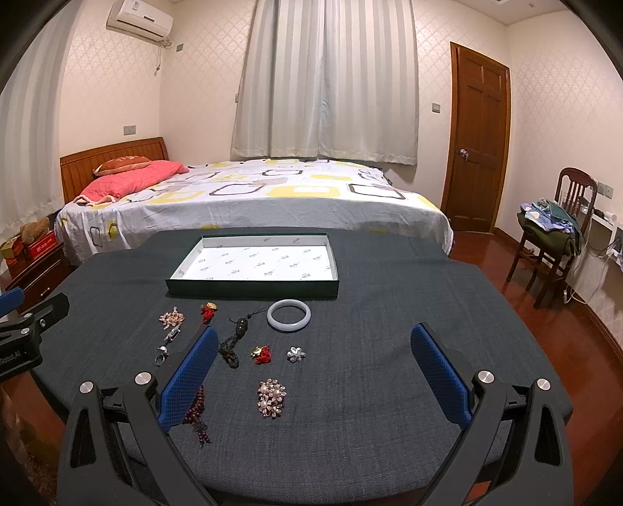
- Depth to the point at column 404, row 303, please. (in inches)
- Looking through the camera, the point at column 404, row 303 is about 15.7 inches away.
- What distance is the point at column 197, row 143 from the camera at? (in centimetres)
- The point at column 197, row 143 sits 191.7 centimetres from the camera.
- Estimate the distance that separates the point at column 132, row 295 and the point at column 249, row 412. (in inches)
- As the crow flies, the point at column 132, row 295 to the point at column 249, row 412 is 14.1 inches.
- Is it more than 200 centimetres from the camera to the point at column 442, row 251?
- No.
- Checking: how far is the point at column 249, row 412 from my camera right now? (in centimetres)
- From the viewpoint of this photo, the point at column 249, row 412 is 22.2 centimetres away.
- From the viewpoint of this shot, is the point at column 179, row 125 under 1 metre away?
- No.
